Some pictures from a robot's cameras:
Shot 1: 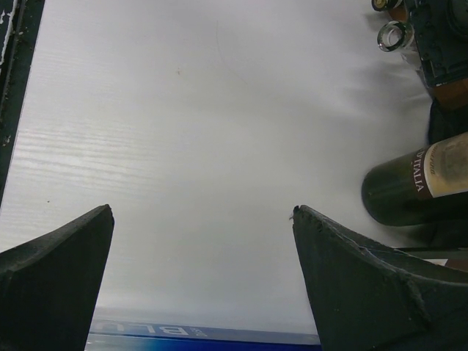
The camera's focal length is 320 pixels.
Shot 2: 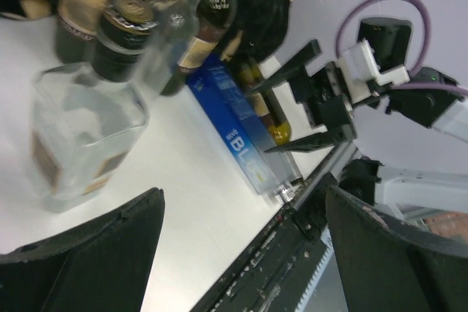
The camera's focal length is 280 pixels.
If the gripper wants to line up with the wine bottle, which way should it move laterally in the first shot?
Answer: Right
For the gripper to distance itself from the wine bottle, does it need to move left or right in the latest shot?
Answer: Right
